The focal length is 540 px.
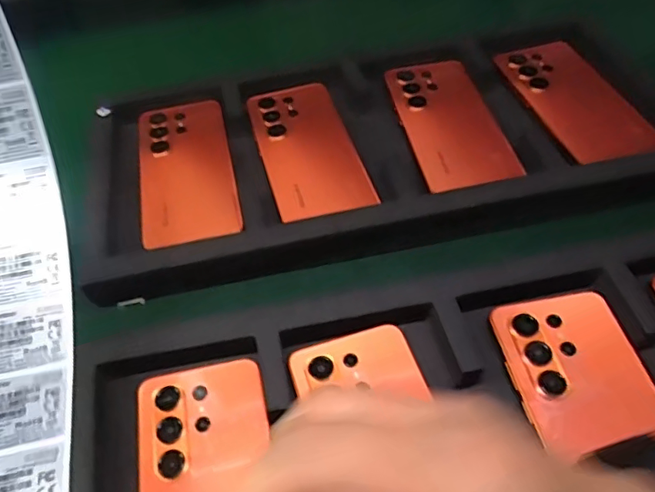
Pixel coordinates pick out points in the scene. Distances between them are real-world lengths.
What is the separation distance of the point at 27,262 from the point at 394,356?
0.714ft

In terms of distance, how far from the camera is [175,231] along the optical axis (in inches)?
15.93

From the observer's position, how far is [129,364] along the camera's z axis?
0.33m

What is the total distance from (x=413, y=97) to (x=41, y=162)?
1.081ft

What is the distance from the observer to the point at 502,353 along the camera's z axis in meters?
0.35

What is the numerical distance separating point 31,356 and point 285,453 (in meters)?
0.15

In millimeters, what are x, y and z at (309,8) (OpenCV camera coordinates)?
(-68, -868, 1982)

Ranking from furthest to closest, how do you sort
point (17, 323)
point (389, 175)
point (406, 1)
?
1. point (406, 1)
2. point (389, 175)
3. point (17, 323)

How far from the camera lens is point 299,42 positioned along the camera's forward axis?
6.793 ft

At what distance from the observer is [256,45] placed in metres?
2.14

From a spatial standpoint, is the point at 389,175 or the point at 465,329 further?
the point at 389,175

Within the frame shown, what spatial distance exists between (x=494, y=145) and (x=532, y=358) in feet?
0.61

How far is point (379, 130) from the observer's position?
47.3cm

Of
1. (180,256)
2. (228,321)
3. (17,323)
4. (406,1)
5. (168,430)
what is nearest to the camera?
(17,323)

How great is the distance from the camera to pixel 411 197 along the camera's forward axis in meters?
0.41

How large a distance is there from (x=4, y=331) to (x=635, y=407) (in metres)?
0.34

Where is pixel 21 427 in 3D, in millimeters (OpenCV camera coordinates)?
(-114, 68, 191)

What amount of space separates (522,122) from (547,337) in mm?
198

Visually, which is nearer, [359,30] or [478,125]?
[478,125]

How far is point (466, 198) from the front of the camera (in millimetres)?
405

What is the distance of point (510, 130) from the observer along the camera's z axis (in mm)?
456

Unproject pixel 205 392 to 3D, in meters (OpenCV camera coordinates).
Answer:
(-0.077, 0.092, 0.329)

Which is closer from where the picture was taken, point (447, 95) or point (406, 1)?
point (447, 95)
